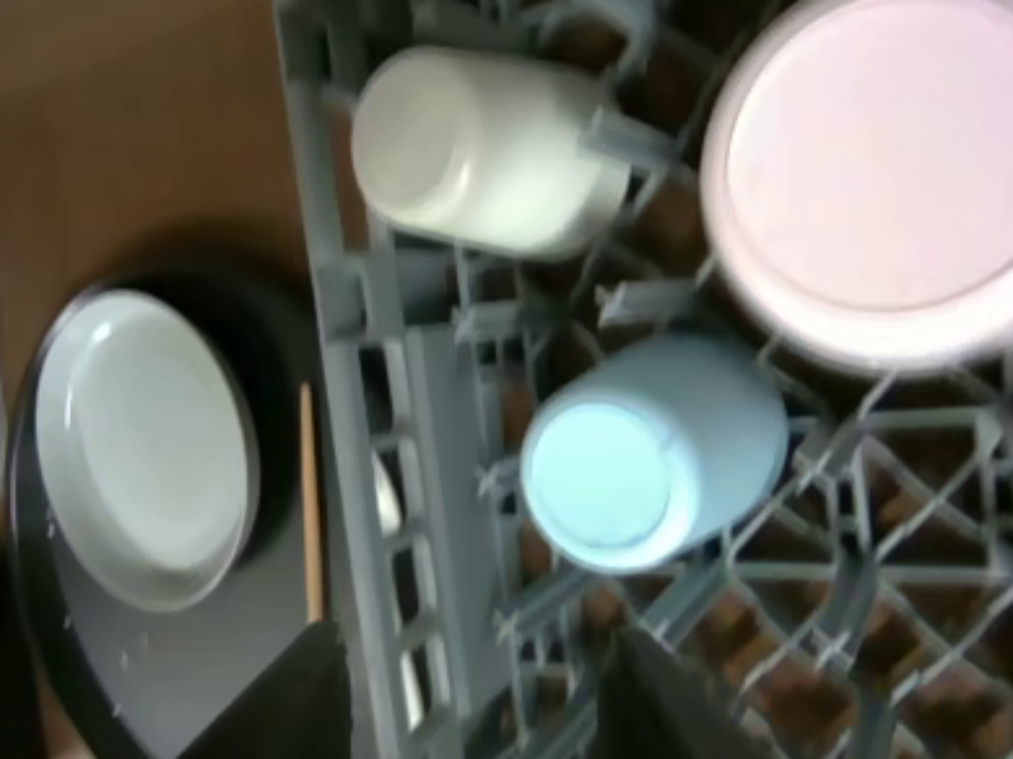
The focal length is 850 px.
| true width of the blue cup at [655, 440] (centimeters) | 6.1 |
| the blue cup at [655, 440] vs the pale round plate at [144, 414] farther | pale round plate |
